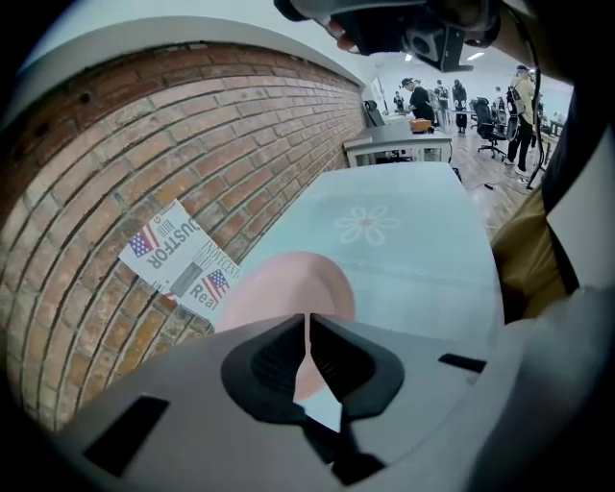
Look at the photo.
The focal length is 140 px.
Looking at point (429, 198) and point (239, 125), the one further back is point (239, 125).
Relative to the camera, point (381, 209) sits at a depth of 40.9 centimeters.
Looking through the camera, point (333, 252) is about 36.5 centimeters away.
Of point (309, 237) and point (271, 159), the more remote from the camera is point (271, 159).
